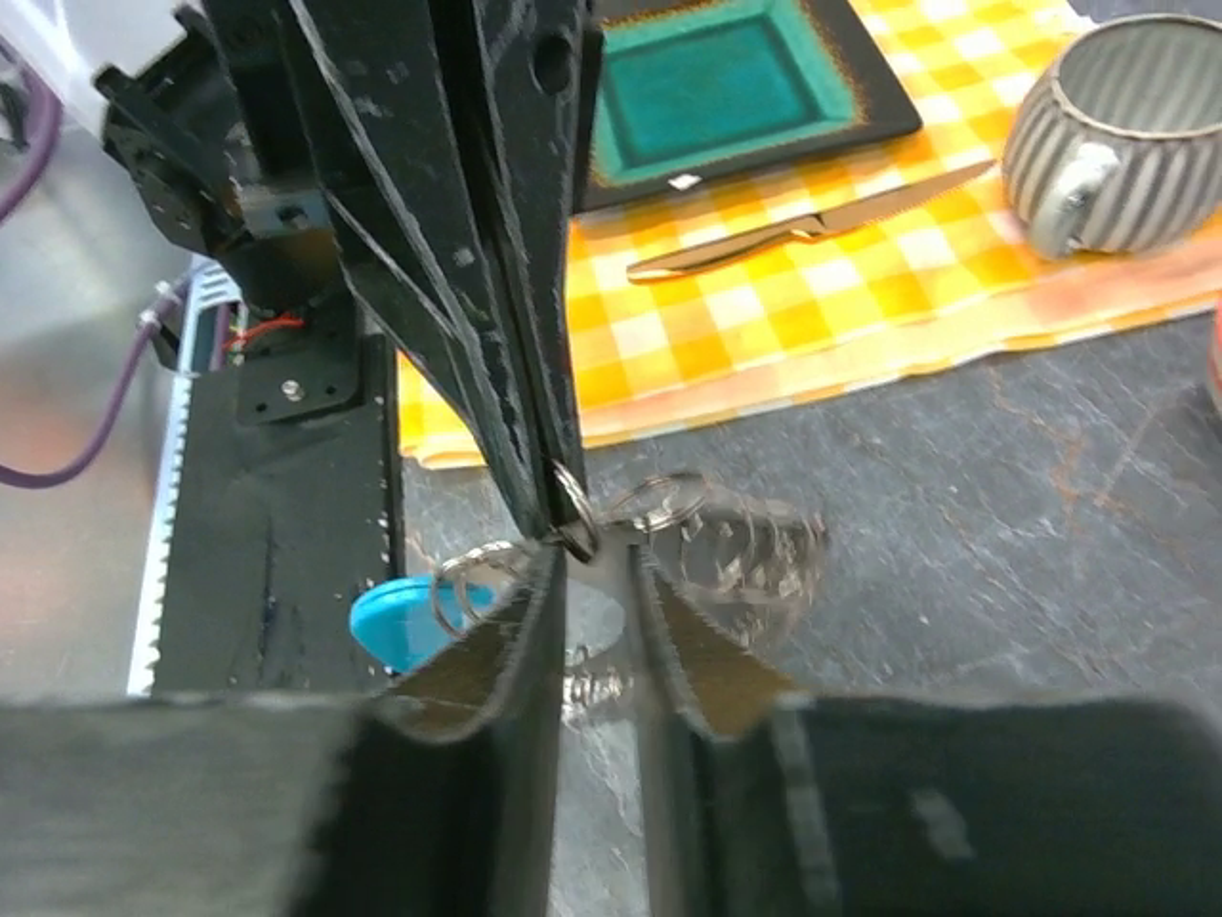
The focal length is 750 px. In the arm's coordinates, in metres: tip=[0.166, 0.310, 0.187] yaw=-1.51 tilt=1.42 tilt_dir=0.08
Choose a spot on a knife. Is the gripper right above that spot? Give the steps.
Knife: pixel (821, 224)
Where the gripper would land: (597, 564)
Error right in the picture ≈ 0.100 m
Error up in the picture ≈ 0.264 m
Picture right, in the arm's axes = (cos(yaw), sin(yaw)) = (cos(-1.51), sin(-1.51)) = (0.061, -0.998)
Picture up, in the arm's axes = (-sin(yaw), cos(yaw)) = (0.998, 0.061)
Move = error right × picture right + error up × picture up = 0.100 × (0.061, -0.998) + 0.264 × (0.998, 0.061) = (0.270, -0.084) m
Target = tip + move = (0.166, 0.310) + (0.270, -0.084) = (0.436, 0.226) m
Distance to move = √(0.270² + (-0.084)²) = 0.283 m
Lined up (within 0.02 m)? 0.283 ≥ 0.02, so no
